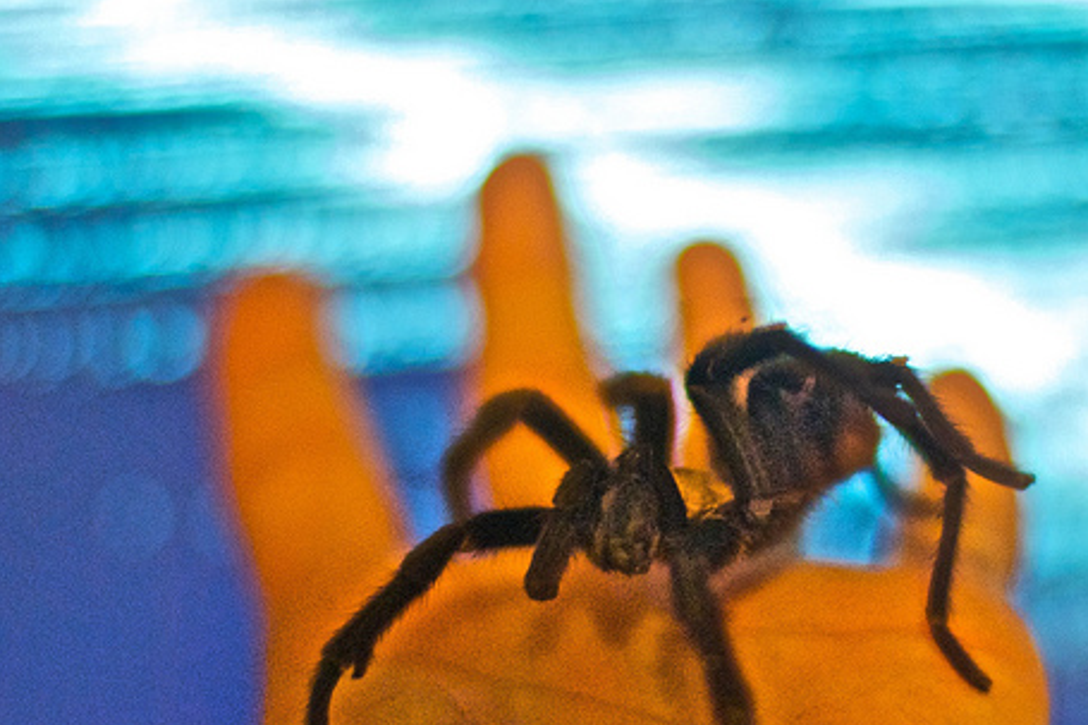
Query: distance camera the spider
1) 5.3 in
2) 0.6 in
3) 1.3 in
4) 2.6 in
Result: 1
Query: From the camera, how far is the spot at pixel 720,259?
1) 7.9 in
2) 3.9 in
3) 2.0 in
Result: 1
Query: Tell me the distance between the camera and the spot at pixel 15,455.
1) 63.8 in
2) 31.7 in
3) 7.8 in
4) 15.7 in
Result: 3
Query: How far is the spot at pixel 249,345 from me, looking through this camera?
1) 7.0 in
2) 2.5 in
3) 1.5 in
4) 4.1 in
Result: 1
Query: Depth of the spot at pixel 49,719 from the viewer?
1) 7.3 in
2) 4.9 in
Result: 1
Query: Please give distance of the spot at pixel 249,345 from the spider at 646,518.
1) 2.9 in
2) 1.7 in
Result: 1
